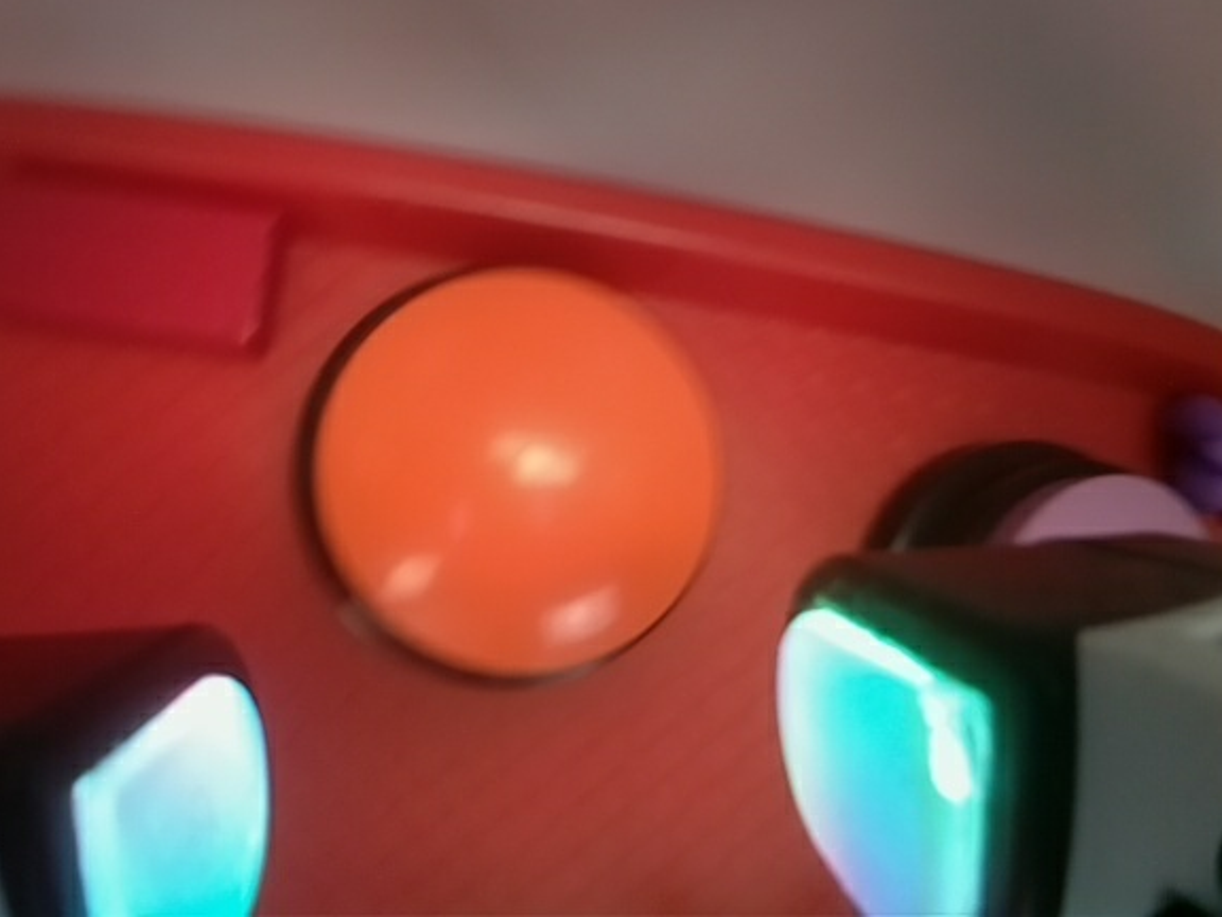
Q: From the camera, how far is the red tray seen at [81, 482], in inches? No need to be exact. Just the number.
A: 6
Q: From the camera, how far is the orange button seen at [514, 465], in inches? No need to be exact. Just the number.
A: 5
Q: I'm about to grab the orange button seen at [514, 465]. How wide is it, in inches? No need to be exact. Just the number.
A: 3
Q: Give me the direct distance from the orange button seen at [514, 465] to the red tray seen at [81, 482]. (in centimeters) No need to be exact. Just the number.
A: 9
